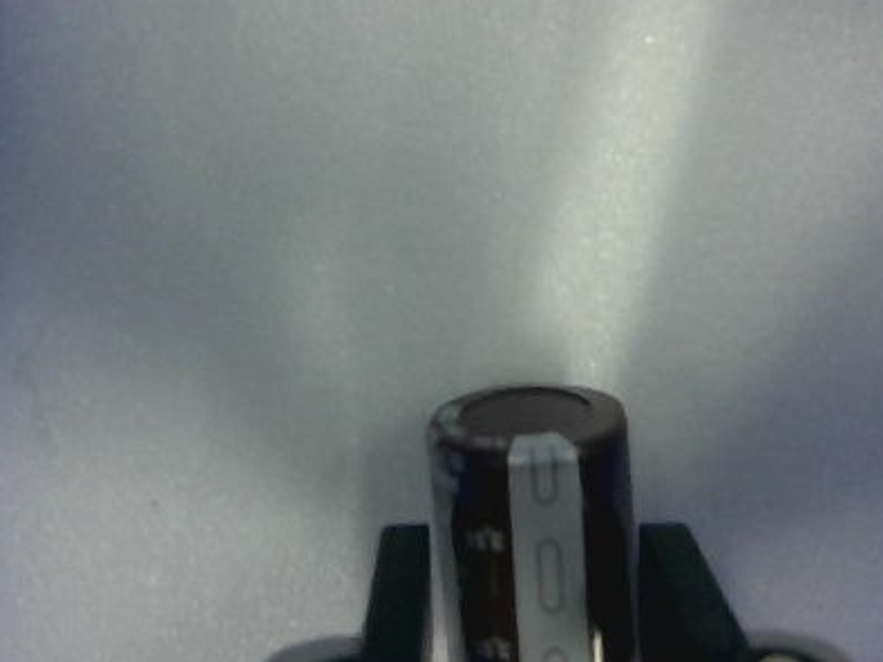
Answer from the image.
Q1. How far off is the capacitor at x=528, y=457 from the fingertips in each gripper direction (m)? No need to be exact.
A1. Shift 0.00 metres left, 0.03 metres up and 0.02 metres back.

